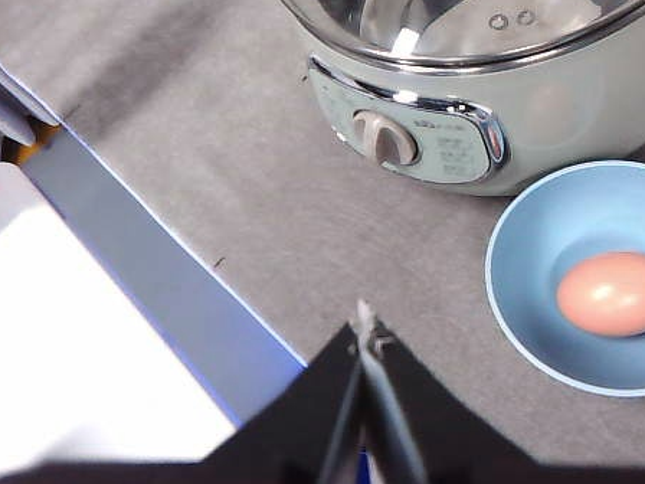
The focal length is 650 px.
Who's farther from the camera here, the plate at [621, 196] or the steamer at [585, 84]?
=> The plate.
I need to know which of the point at [346, 272] and the brown egg at [616, 291] is farther from the camera.
=> The point at [346, 272].
Range to the point at [39, 343]?
=> About 19.1 inches.
Less than 7 inches between the lens and the point at [464, 408]?
=> Yes.
